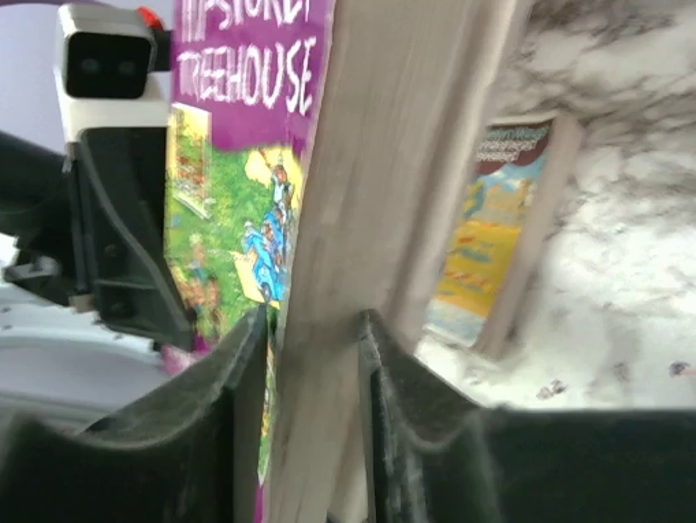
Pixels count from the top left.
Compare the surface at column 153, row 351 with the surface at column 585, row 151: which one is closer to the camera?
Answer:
the surface at column 585, row 151
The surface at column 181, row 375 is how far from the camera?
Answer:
95 mm
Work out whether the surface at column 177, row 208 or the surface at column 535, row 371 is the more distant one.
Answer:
the surface at column 535, row 371
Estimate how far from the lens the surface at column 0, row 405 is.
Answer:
758 mm
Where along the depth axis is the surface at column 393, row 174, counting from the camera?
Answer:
132 mm
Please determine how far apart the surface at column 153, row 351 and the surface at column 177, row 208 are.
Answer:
376 mm
